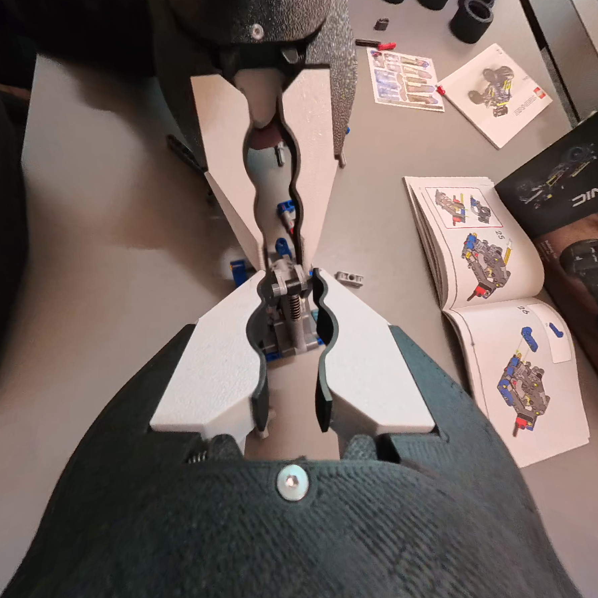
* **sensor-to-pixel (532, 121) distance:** 13.2 inches
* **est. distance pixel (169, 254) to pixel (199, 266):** 1.0 inches
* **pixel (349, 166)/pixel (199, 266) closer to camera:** pixel (199, 266)
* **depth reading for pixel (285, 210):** 8.8 inches
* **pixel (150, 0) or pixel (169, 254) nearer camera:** pixel (150, 0)
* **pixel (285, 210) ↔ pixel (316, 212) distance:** 3.3 inches
